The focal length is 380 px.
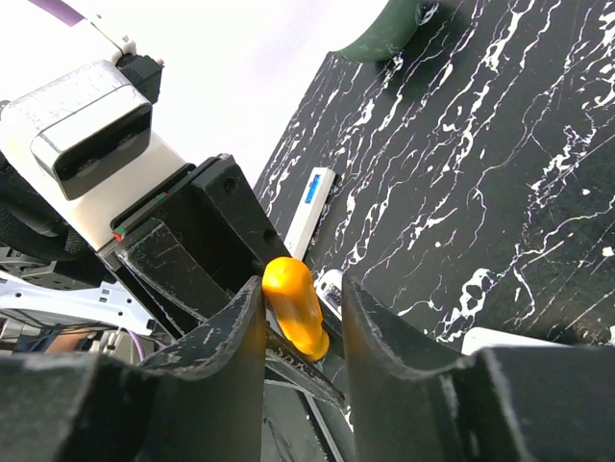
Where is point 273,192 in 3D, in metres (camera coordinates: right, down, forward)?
(-0.070, -0.079, 0.694)

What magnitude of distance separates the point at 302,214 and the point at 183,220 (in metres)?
0.37

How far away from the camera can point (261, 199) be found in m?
0.72

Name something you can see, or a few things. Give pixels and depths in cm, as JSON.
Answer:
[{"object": "white remote", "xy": [310, 196], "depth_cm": 54.1}]

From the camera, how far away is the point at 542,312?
0.27 m

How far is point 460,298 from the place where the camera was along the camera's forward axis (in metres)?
0.32

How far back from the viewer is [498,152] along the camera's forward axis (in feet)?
1.12

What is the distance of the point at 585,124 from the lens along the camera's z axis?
0.29 m

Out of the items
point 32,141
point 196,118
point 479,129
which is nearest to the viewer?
point 32,141

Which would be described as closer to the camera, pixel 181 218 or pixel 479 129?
pixel 181 218

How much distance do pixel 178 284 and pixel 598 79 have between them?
343mm

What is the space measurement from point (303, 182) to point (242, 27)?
1.040 feet

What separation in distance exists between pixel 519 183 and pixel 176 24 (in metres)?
0.61

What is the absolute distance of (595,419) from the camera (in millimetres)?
34

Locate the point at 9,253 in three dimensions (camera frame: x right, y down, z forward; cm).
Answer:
(-20.2, 1.2, 24.9)

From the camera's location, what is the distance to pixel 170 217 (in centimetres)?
17.2

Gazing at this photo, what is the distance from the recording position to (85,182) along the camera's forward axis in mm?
148

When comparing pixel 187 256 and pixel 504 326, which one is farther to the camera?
pixel 504 326
